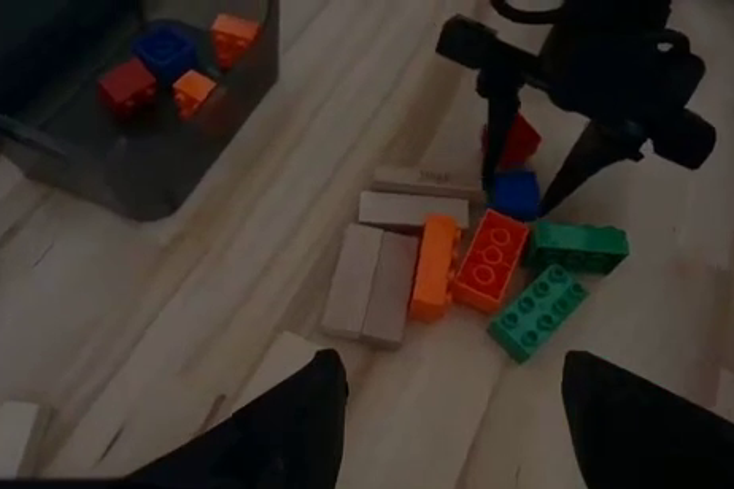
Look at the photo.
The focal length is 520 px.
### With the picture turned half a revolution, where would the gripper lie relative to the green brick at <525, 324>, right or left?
Right

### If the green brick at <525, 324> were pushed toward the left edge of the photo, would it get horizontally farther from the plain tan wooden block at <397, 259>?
No

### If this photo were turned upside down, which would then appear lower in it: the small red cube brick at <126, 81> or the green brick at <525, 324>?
The small red cube brick

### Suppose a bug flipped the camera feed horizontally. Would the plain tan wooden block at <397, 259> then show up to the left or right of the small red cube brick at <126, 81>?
Left

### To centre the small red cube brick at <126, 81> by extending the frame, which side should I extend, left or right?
Left

